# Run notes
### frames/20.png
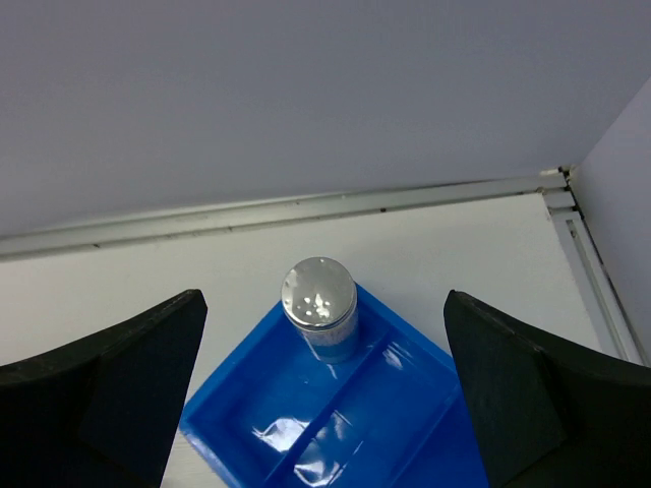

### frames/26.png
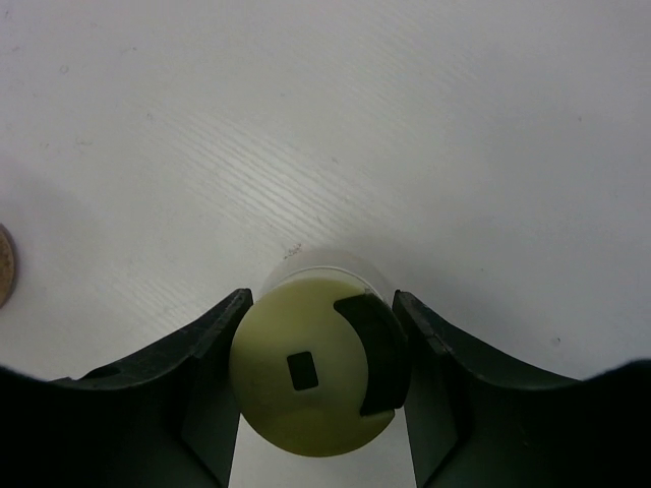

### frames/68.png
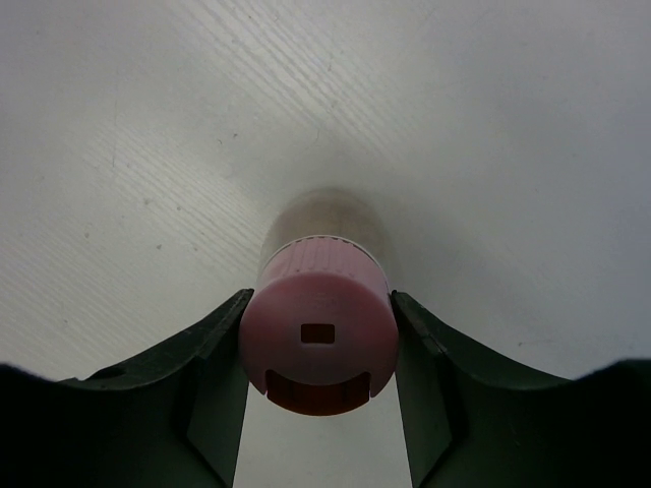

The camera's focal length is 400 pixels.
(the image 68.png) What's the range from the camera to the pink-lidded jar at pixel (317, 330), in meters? approx. 0.114 m
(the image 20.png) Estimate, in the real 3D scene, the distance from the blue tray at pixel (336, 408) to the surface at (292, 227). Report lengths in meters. approx. 0.220 m
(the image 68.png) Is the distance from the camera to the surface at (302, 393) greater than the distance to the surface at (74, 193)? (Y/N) N
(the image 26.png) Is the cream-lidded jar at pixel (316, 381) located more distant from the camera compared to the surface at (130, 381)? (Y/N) Y
